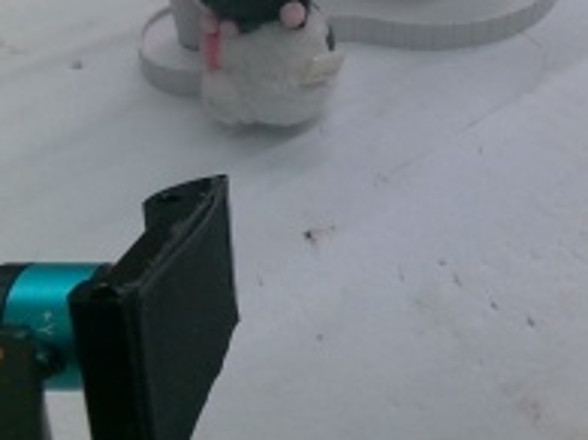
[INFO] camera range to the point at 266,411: 21 centimetres
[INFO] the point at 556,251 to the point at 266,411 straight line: 12 centimetres
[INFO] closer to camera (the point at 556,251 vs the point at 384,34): The point at 556,251
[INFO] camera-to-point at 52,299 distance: 8 centimetres
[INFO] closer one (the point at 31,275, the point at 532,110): The point at 31,275
